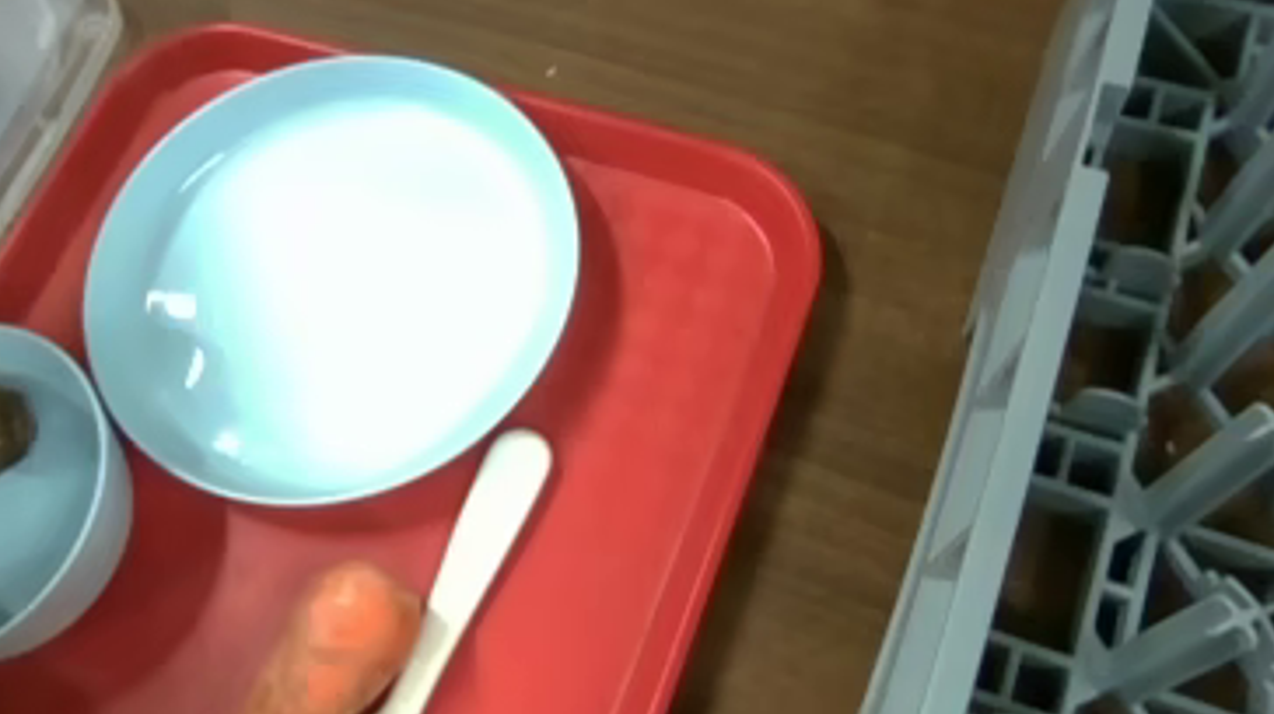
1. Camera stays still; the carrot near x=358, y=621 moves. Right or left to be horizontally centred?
right
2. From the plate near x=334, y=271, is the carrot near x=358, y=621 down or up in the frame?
down
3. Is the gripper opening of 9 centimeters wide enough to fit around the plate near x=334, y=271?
no
